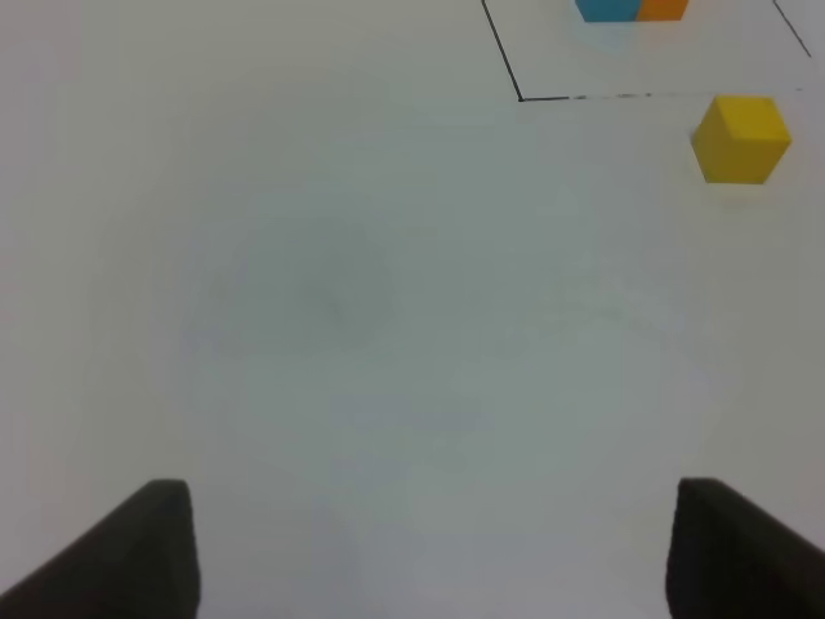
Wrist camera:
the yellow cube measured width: 2 inches.
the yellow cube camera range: 19 inches.
